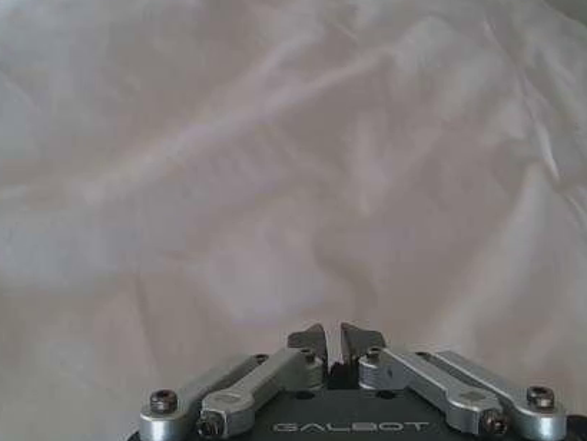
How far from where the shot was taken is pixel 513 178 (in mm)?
480

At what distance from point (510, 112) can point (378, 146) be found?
0.250 metres

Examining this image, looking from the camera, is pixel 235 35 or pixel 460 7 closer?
pixel 235 35

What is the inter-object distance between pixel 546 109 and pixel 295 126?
1.302 feet

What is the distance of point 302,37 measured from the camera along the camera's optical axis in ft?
1.766

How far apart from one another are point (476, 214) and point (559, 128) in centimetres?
28.4

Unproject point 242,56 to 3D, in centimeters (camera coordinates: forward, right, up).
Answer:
(45.3, -4.1, 13.2)

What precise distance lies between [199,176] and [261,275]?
0.237 ft

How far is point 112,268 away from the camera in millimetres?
242

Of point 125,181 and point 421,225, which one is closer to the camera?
point 125,181

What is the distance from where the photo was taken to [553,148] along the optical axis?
22.49 inches

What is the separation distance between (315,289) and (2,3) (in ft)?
0.917

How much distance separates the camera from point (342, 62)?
52.9 cm

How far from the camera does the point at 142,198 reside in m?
0.283

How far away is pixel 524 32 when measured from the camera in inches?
36.59

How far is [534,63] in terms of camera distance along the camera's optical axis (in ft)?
2.619

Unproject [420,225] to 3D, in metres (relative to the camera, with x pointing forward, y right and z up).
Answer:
(0.371, 0.083, -0.003)

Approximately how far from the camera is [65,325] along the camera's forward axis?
21.0 cm

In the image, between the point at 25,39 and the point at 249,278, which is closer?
the point at 249,278

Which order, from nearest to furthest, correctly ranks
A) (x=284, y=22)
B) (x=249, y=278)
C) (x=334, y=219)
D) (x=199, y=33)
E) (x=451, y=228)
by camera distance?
(x=249, y=278)
(x=334, y=219)
(x=451, y=228)
(x=199, y=33)
(x=284, y=22)

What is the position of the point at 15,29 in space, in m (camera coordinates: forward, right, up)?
(0.343, -0.169, 0.116)

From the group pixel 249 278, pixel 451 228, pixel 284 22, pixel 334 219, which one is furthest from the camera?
pixel 284 22

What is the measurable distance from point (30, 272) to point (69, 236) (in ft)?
0.089
